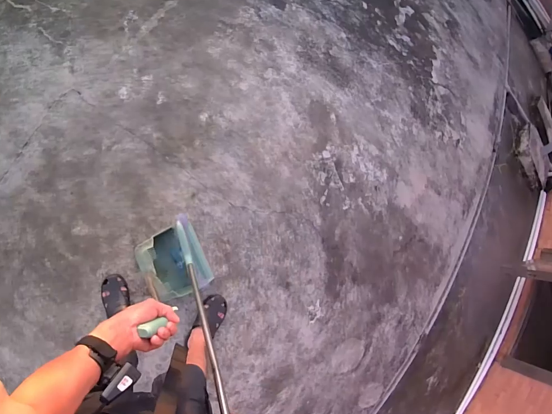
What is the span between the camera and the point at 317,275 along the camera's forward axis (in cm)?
135.9

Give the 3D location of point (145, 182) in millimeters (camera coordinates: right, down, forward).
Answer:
(-458, -91, 1147)

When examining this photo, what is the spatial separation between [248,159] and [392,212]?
700 mm

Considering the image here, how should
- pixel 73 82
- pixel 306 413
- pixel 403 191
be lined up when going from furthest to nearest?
1. pixel 403 191
2. pixel 306 413
3. pixel 73 82

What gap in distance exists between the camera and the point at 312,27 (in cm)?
141.1

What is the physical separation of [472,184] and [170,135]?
5.117ft

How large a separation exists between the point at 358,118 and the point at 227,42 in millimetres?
638

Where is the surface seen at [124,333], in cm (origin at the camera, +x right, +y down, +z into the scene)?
(-21.3, 18.4, 43.4)

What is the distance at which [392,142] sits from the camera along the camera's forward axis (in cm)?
151.9

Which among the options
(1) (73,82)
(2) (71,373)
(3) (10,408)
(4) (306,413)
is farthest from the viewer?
(4) (306,413)

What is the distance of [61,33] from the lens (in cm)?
104.5

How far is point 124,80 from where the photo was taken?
3.729 ft

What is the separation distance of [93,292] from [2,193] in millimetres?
516

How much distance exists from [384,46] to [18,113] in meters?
1.661

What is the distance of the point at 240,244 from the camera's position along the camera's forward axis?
1.264 metres

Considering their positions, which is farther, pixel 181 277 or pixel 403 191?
pixel 403 191

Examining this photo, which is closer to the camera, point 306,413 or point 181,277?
point 181,277

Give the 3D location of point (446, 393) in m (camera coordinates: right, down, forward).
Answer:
(1.109, 1.013, 1.644)

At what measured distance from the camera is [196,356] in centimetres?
90.6

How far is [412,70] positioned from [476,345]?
5.128ft

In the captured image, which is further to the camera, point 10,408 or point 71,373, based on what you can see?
point 71,373

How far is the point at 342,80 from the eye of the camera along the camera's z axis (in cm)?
145.9

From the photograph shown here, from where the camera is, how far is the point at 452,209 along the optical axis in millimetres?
1622
